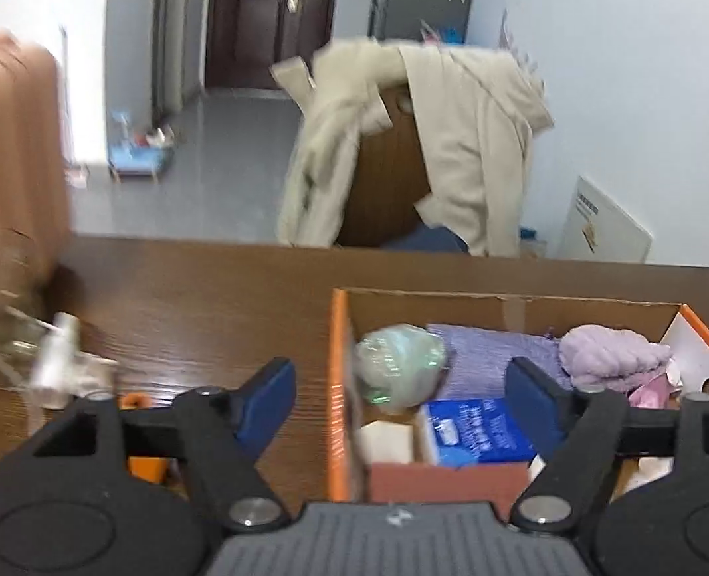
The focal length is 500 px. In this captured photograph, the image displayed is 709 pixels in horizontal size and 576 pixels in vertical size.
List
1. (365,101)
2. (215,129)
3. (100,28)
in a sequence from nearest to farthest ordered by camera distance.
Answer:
(365,101) → (100,28) → (215,129)

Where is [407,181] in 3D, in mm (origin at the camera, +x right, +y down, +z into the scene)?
(111, -224, 1030)

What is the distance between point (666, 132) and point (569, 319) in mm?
921

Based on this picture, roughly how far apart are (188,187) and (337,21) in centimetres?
248.5

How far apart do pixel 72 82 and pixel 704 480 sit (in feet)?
9.236

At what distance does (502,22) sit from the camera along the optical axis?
2040 millimetres

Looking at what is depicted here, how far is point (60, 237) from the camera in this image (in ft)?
1.426

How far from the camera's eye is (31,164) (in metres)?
0.358

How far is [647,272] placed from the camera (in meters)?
0.590

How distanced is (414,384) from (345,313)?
7.1 centimetres

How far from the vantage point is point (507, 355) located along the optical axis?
0.370 metres

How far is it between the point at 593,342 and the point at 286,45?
442.0 cm

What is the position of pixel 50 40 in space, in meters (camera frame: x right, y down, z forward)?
(-1.625, -1.225, 1.993)

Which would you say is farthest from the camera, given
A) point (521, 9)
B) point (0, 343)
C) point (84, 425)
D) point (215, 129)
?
point (215, 129)

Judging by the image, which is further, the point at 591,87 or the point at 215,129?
the point at 215,129

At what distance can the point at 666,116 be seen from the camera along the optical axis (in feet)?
3.248

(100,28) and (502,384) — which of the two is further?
(100,28)

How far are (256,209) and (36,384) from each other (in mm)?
2063

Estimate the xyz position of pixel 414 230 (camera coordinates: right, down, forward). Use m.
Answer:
(0.127, -0.123, 1.053)

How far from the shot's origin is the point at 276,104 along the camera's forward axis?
3.922 metres

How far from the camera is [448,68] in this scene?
3.107 ft

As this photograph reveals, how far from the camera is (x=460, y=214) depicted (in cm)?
102.3

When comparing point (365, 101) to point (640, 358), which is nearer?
point (640, 358)
